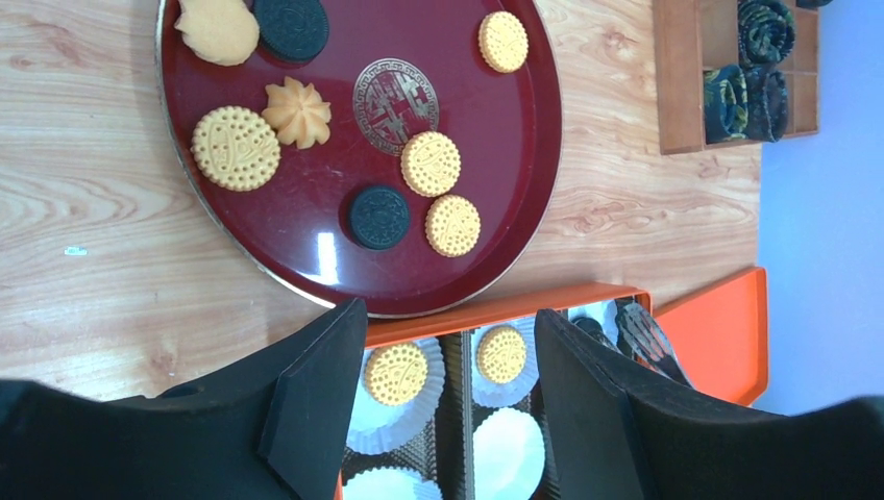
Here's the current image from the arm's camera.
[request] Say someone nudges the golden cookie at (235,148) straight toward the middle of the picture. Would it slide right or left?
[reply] right
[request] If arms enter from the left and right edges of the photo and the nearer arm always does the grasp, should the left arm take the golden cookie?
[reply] yes
